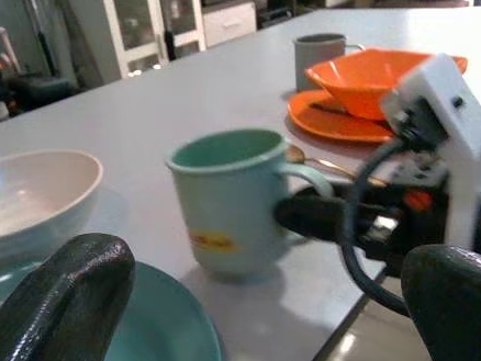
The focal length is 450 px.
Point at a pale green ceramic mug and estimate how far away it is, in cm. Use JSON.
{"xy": [231, 173], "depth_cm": 26.0}
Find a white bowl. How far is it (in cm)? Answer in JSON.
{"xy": [9, 210], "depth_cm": 38.3}
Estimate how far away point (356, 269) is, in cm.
21.5
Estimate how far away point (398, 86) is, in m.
0.196
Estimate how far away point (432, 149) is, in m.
0.196
